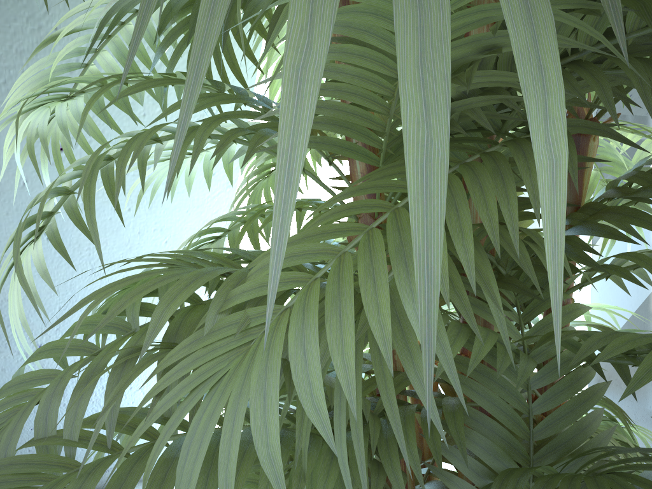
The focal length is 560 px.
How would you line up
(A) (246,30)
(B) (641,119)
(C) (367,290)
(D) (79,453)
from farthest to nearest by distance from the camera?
(D) (79,453), (B) (641,119), (A) (246,30), (C) (367,290)

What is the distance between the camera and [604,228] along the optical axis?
0.42 m

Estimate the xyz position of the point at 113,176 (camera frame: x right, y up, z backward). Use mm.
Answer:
(-192, 62, -509)

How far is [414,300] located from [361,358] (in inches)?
2.2

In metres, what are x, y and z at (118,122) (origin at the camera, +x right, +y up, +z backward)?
(-0.45, 0.27, -1.23)

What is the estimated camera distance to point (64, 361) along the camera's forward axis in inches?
17.7

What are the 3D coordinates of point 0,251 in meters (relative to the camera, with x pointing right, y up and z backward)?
(-0.77, -0.02, -1.34)

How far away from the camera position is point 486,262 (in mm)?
373

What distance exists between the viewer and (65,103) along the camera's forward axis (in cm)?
58

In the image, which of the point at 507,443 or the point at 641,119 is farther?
the point at 641,119

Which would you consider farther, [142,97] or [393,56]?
[142,97]

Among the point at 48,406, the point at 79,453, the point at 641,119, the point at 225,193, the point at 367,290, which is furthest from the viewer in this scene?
the point at 79,453

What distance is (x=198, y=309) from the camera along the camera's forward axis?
1.36 feet

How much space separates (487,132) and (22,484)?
1.34 feet

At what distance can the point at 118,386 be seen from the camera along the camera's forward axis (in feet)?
1.03

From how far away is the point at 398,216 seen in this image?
0.34 m

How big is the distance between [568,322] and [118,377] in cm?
35

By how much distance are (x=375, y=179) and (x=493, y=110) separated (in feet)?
0.36

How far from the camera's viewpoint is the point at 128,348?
0.37m

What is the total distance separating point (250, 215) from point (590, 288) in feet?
4.96

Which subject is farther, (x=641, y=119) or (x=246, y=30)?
(x=641, y=119)

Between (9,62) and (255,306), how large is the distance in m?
1.01

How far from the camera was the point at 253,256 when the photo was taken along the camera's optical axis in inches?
15.7
